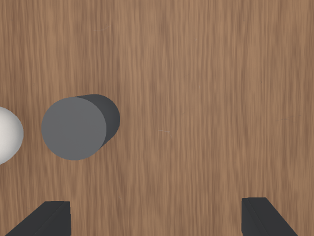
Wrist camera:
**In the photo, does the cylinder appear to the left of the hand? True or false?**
true

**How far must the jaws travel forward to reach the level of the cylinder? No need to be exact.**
3 inches

